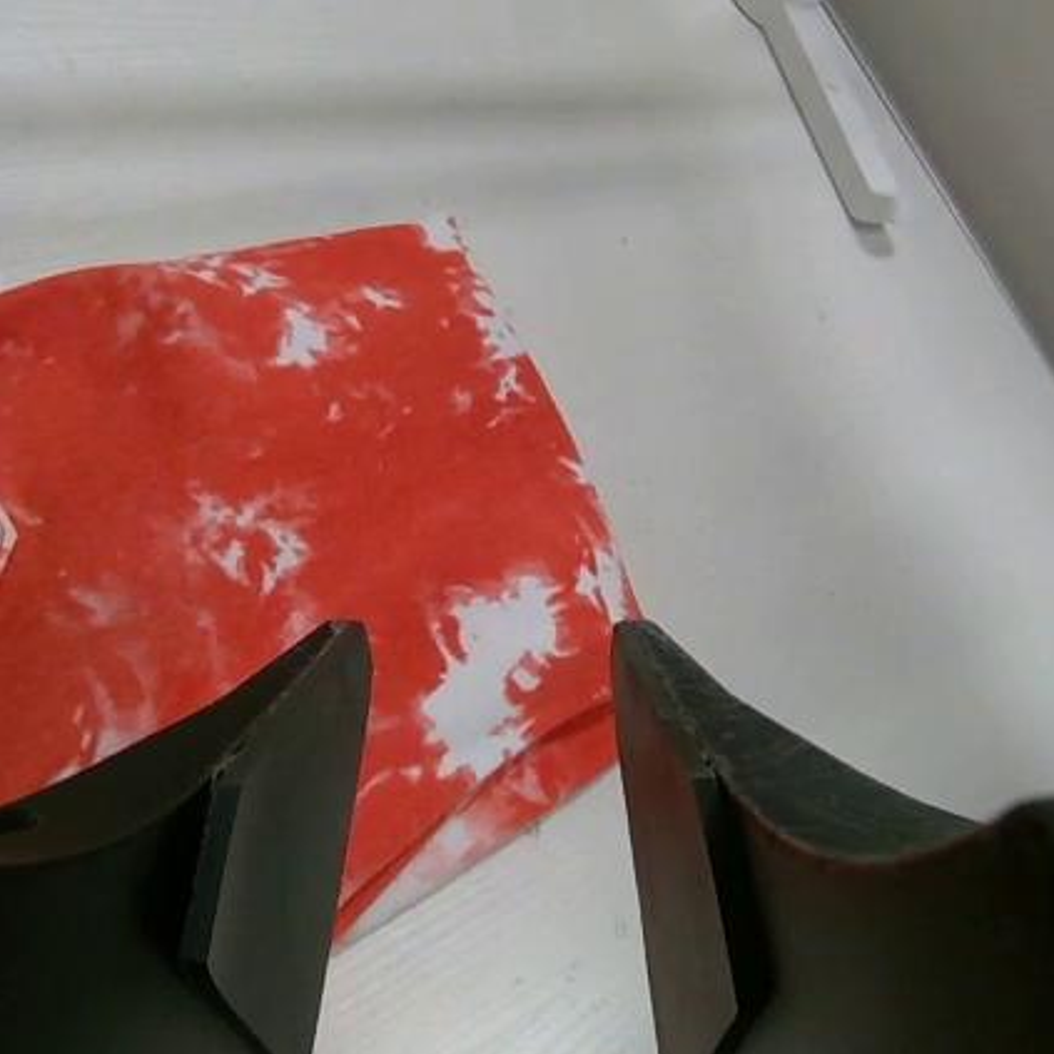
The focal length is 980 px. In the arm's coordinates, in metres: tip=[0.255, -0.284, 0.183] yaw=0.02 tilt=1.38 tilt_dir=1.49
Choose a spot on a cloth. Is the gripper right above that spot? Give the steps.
Cloth: pixel (31, 517)
Going straight down, the gripper lands at: (243, 824)
Error right in the picture ≈ -0.073 m
Error up in the picture ≈ 0.064 m
Picture right, in the arm's axes = (cos(yaw), sin(yaw)) = (cos(0.02), sin(0.02)) = (1.000, 0.020)
Picture up, in the arm's axes = (-sin(yaw), cos(yaw)) = (-0.020, 1.000)
Move = error right · picture right + error up · picture up = -0.073 · (1.000, 0.020) + 0.064 · (-0.020, 1.000) = (-0.074, 0.063) m
Goal = tip + move = (0.255, -0.284) + (-0.074, 0.063) = (0.181, -0.221) m
Distance to move = √((-0.074)² + 0.063²) = 0.097 m
Lined up (within 0.02 m)? 0.097 ≥ 0.02, so no
